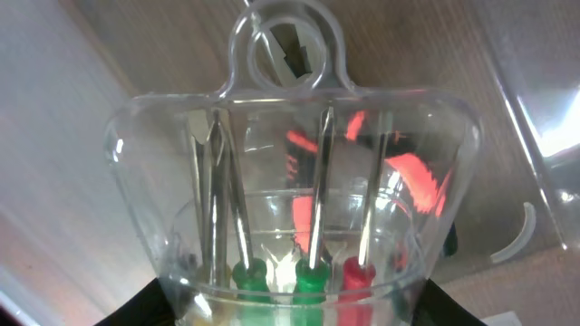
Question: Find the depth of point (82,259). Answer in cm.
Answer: 23.0

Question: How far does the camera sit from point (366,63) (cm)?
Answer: 14.0

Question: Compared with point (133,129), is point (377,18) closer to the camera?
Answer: Yep.

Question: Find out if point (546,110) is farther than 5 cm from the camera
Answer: Yep.

